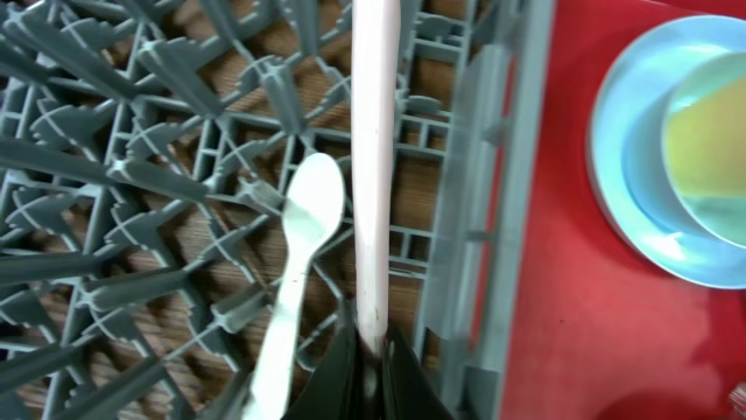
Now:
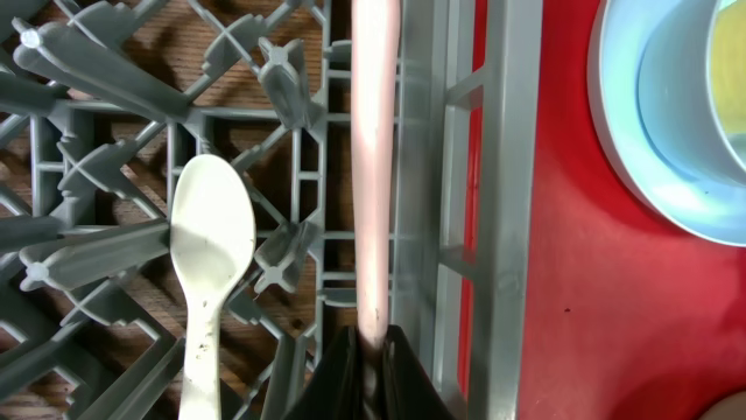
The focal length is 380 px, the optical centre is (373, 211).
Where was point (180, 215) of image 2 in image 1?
[295, 193]
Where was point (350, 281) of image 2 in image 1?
[396, 265]
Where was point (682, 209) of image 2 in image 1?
[657, 252]
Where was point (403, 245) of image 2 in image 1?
[440, 240]
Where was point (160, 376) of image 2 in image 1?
[264, 298]
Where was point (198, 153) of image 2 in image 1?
[308, 158]
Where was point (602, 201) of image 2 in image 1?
[594, 238]
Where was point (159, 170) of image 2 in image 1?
[275, 168]
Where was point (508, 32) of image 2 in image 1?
[521, 99]
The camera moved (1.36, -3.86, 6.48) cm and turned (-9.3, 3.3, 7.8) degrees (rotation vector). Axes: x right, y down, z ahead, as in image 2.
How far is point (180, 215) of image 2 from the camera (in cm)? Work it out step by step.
Same point in image 1: (295, 193)
Lens distortion: small
Without the rotation = (295, 193) rotated by (9.3, -3.3, -7.8) degrees = (264, 142)
Parallax in x = 264 - 180 = 84 px
Pixels from centre = 264 - 373 = -109 px
Depth = (focal length * move right - pixels from centre * move ahead) / parallax = (380 * 1.36 - (-109) * 6.48) / 84 = (516.8 - (-706.32)) / 84 = 1223.12 / 84 = 14.6 cm
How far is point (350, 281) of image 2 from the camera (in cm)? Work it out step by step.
Same point in image 1: (396, 265)
Lens distortion: small
Without the rotation = (396, 265) rotated by (9.3, -3.3, -7.8) degrees = (377, 201)
Parallax in y = 201 - 281 = -80 px
Pixels from centre = 201 - 211 = -10 px
Depth = (focal length * move down - pixels from centre * move ahead) / parallax = (380 * (-3.86) - (-10) * 6.48) / (-80) = (-1466.8 - (-64.8)) / (-80) = -1402 / (-80) = 17.5 cm
